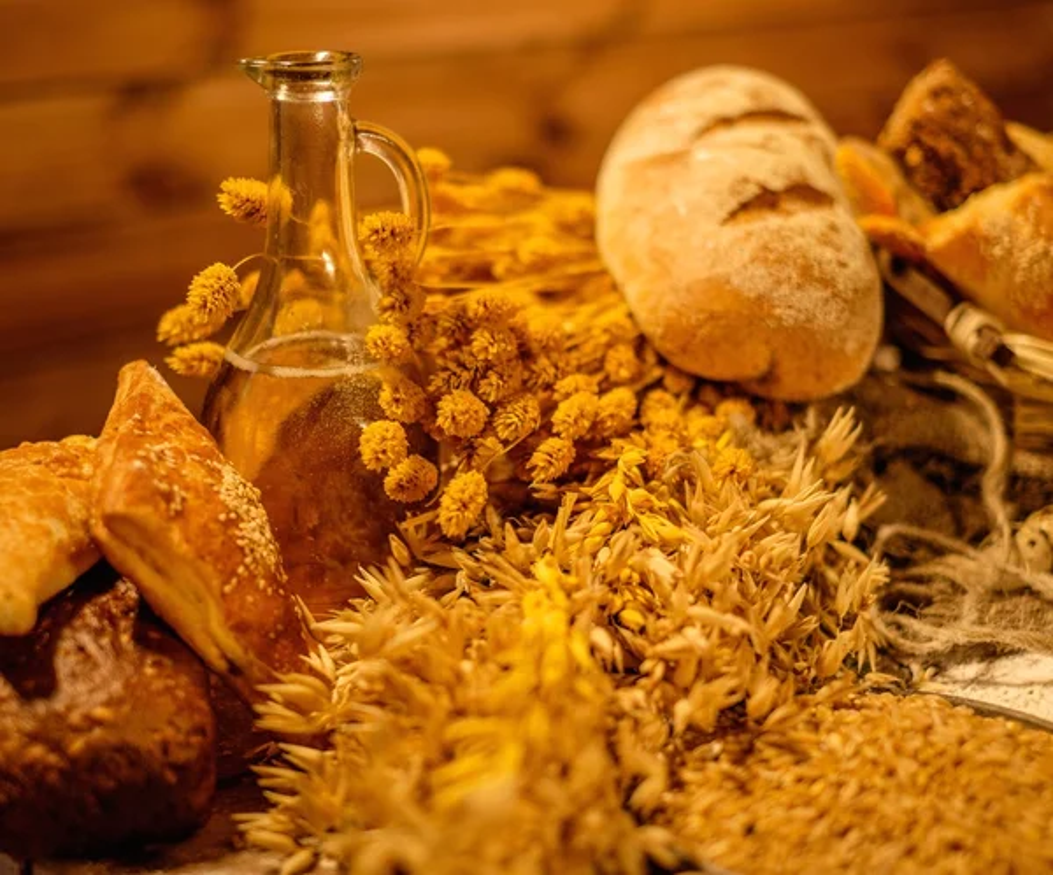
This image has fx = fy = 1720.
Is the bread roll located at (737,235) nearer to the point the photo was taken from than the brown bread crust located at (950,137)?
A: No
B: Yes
B
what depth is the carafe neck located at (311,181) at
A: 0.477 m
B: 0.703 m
B
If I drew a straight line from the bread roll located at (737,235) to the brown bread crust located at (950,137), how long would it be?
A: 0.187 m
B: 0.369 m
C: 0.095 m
A
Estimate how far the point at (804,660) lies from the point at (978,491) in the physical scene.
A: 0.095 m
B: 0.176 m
B
